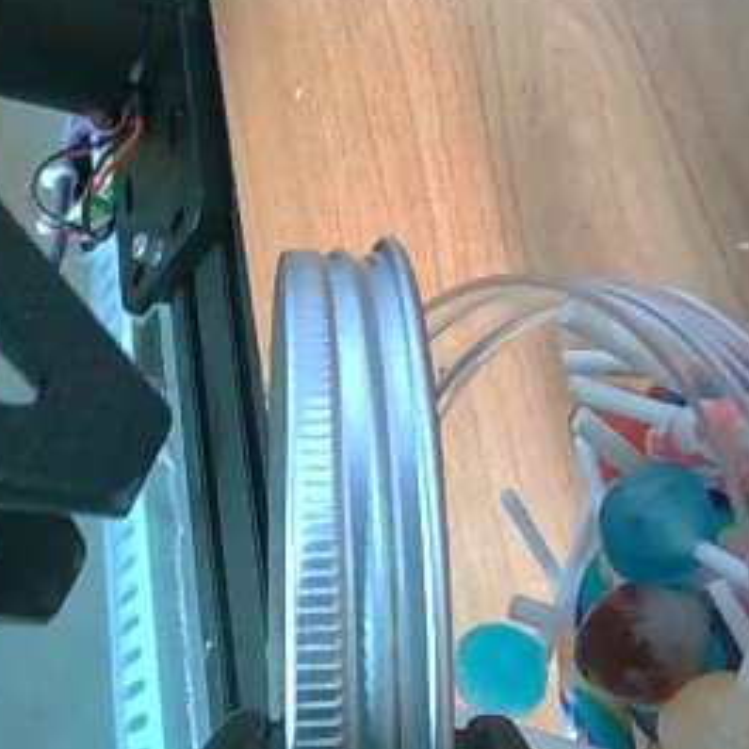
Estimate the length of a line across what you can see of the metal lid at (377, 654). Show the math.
Actual span ≈ 1.3 cm
Opposite edges: (279, 658), (451, 652)
Apparent span = √((451 − 279)² + (658 − 652)²) = 172 px
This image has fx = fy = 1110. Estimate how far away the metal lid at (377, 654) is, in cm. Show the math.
Distance from the camera = focal length × actual span ÷ apparent span = 1110 × 1.3 ÷ 172 = 8.4 cm
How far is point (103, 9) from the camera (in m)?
0.377
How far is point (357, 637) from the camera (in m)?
0.083
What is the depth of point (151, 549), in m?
0.365
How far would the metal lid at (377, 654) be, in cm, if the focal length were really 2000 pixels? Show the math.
Distance from the camera = focal length × actual span ÷ apparent span = 2000 × 1.3 ÷ 172 = 15.1 cm
